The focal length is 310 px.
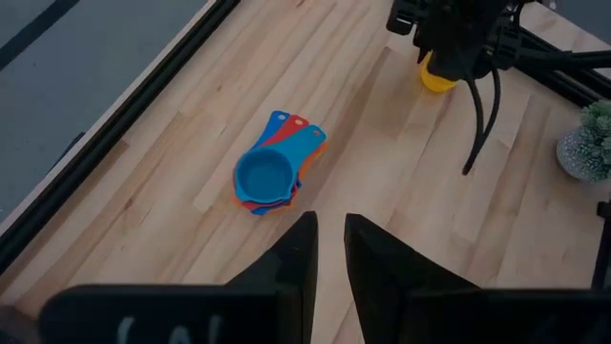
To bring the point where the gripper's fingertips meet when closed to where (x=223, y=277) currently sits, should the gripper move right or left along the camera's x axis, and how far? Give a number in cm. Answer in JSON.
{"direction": "left", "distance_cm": 11.8}

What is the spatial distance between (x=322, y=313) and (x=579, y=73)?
0.65 meters

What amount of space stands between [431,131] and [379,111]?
0.307 ft

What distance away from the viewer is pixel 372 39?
546 mm

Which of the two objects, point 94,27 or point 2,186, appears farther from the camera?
point 94,27

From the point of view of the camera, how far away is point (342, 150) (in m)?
0.48

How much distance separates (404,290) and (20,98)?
5.527ft

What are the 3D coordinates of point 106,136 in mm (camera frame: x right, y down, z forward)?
(-271, -53, 413)

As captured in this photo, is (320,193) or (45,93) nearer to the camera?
(320,193)

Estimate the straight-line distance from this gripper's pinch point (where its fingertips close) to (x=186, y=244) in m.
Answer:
0.34

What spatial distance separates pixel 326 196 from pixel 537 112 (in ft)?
1.44

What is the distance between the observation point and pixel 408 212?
1.532ft

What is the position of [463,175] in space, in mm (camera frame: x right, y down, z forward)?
(254, 0, 501)

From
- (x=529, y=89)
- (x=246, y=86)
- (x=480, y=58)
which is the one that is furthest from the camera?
(x=529, y=89)

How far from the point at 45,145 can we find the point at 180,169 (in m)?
1.15

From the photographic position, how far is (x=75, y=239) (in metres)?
0.38

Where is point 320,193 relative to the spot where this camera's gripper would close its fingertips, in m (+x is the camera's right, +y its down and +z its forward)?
(0.008, 0.007, 0.341)

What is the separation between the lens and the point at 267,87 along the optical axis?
1.587 ft

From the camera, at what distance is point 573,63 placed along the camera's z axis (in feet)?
1.73

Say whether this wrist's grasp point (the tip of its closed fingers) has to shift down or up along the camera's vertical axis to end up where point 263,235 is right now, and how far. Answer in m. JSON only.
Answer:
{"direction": "down", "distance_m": 0.063}

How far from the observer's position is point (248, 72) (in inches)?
19.10

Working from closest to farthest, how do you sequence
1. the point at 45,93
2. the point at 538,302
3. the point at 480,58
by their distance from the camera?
the point at 538,302
the point at 480,58
the point at 45,93

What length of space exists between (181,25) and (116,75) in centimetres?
38.5

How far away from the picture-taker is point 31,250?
368 mm

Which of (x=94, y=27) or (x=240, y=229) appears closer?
(x=240, y=229)

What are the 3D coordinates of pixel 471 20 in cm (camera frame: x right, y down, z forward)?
(16.5, -15.6, 30.8)

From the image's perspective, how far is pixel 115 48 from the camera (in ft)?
4.46
